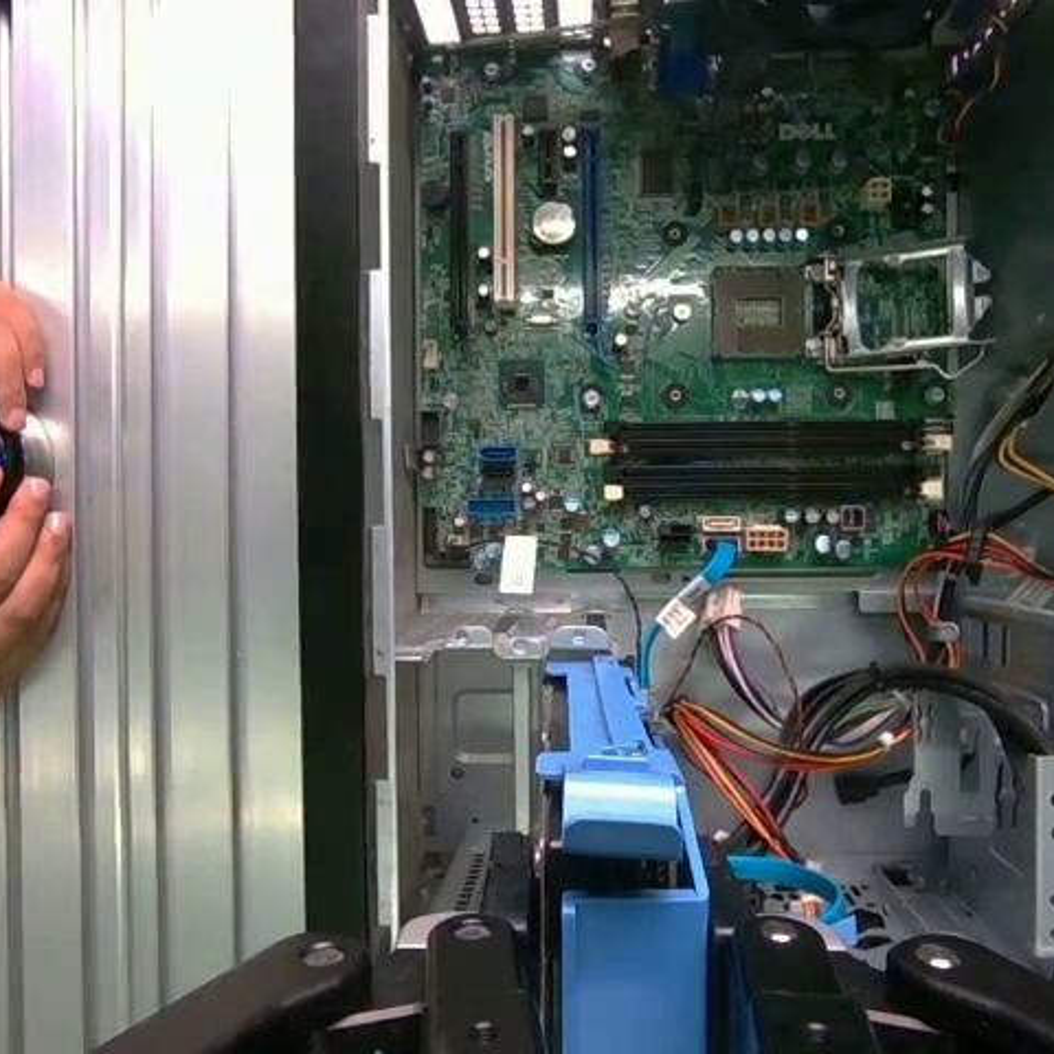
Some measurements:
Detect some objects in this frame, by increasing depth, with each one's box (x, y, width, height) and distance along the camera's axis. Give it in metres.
blue cable: [637, 542, 101, 147], 0.358 m
green motherboard: [417, 51, 534, 522], 0.404 m

